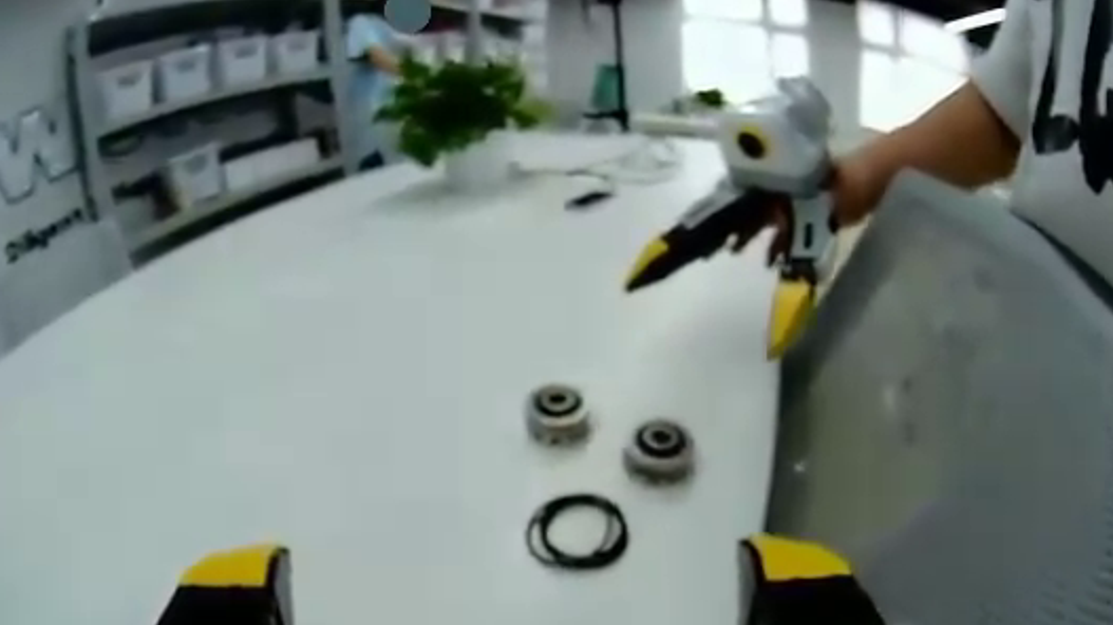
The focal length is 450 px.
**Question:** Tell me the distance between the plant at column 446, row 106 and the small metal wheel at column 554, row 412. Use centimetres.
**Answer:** I get 73.9 cm.

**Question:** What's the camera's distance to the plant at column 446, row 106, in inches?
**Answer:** Approximately 31.2 in.

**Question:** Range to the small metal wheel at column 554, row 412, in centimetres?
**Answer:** It's roughly 27.3 cm from the lens.

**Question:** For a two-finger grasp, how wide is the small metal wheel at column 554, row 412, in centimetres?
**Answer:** Just about 3.8 cm.

